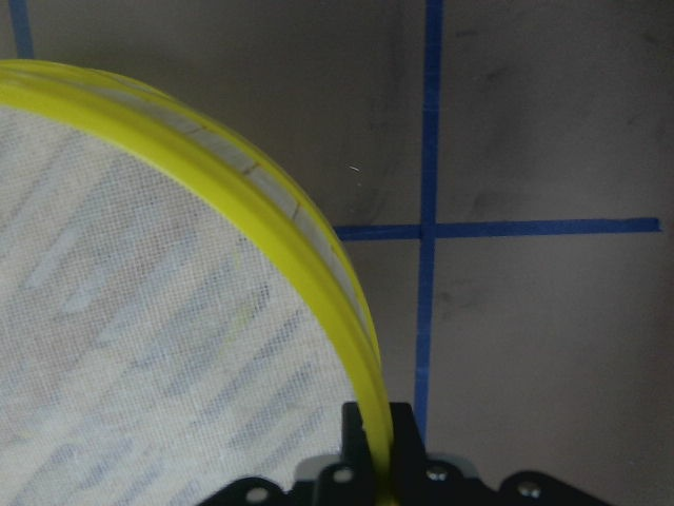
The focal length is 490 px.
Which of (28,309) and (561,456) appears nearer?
(28,309)

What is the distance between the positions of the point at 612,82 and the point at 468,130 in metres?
0.09

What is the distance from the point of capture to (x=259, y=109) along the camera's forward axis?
0.30 m

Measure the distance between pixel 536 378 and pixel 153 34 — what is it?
1.116ft

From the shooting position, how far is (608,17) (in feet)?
0.93

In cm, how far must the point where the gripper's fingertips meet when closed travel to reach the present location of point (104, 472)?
9.2

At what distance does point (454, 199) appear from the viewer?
314mm

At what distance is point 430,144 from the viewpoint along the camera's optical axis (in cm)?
30.3

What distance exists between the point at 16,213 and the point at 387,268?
0.23m

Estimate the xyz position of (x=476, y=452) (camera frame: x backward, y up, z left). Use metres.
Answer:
(-0.370, -0.155, -0.102)

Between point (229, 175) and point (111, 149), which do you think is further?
point (111, 149)

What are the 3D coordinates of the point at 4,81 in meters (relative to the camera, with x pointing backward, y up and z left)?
(-0.092, 0.032, 0.064)

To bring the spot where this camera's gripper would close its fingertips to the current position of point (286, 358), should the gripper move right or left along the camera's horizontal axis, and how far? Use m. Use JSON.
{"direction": "left", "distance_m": 0.027}

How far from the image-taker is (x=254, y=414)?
144 mm

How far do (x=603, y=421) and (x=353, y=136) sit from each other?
28.1cm

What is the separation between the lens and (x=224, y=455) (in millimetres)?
150

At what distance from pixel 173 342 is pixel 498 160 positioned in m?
0.23

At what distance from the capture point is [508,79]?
0.960 feet

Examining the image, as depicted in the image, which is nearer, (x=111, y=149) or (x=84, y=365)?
(x=111, y=149)

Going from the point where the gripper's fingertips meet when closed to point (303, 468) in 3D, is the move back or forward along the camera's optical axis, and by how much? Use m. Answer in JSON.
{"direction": "back", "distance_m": 0.034}

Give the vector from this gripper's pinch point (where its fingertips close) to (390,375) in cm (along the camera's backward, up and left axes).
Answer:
(-19.1, -3.1, -2.3)

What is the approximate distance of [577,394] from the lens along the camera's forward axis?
0.36 m

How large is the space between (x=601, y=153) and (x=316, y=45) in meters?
0.19

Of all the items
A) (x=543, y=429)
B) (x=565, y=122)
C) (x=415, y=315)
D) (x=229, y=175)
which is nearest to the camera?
(x=229, y=175)

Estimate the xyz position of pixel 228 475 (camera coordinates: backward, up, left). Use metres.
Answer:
(-0.151, -0.070, 0.036)

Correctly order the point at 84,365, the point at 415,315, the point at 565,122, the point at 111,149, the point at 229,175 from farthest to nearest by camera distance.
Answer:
1. the point at 415,315
2. the point at 565,122
3. the point at 84,365
4. the point at 111,149
5. the point at 229,175

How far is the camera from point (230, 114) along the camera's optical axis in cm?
29.7
